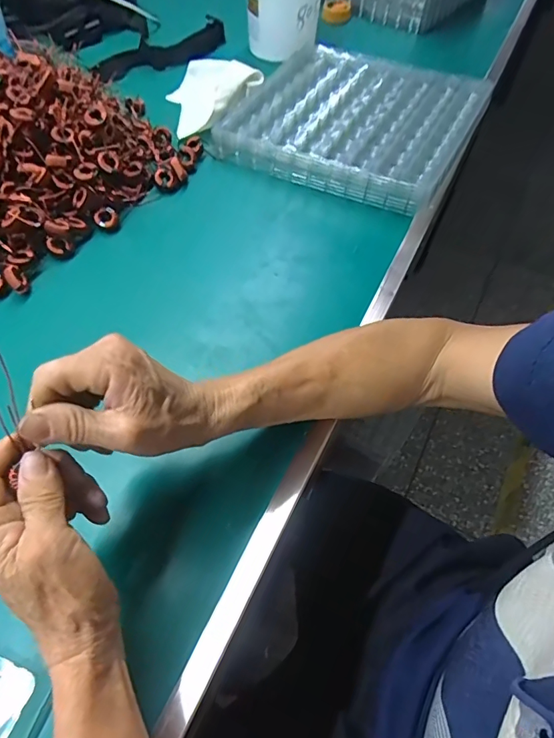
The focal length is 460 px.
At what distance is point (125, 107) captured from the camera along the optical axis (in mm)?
678

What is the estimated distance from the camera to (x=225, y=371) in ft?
1.433

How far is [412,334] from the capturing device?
0.391 meters

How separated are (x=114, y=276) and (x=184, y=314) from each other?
0.332 ft

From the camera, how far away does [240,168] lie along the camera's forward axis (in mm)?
627

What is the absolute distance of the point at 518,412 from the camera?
1.007ft

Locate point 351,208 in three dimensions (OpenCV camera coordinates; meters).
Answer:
(0.087, -0.187, 0.585)

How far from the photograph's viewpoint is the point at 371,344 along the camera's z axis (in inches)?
14.93

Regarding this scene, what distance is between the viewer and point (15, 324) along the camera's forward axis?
463 millimetres

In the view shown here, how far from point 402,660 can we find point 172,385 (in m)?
0.329

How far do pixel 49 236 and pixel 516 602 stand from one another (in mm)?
543

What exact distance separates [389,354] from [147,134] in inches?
18.22

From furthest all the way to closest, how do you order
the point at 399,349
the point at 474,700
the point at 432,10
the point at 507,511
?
the point at 507,511 > the point at 432,10 > the point at 399,349 > the point at 474,700

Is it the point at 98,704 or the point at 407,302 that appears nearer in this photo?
the point at 98,704

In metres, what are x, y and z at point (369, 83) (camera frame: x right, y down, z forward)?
(0.128, -0.399, 0.718)

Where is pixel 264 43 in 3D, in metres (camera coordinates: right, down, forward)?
(-0.025, -0.517, 0.815)

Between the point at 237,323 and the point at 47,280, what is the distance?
8.57 inches

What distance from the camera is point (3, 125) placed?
1.658ft

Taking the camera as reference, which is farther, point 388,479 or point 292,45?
point 388,479

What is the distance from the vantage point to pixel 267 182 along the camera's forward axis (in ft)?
1.999

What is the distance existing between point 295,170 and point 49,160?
0.925ft

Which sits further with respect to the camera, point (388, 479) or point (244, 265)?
point (388, 479)

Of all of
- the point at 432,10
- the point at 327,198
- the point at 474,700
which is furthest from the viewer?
the point at 432,10
